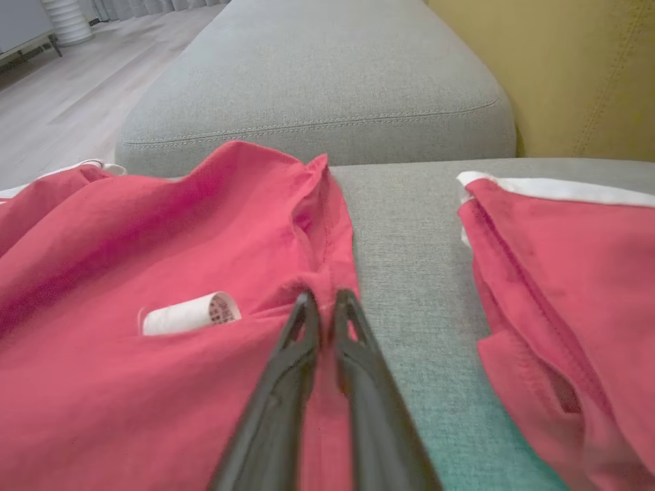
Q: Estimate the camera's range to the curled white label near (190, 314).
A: ~12.3 cm
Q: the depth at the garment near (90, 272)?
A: ~17.4 cm
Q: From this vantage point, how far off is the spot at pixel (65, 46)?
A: ~254.7 cm
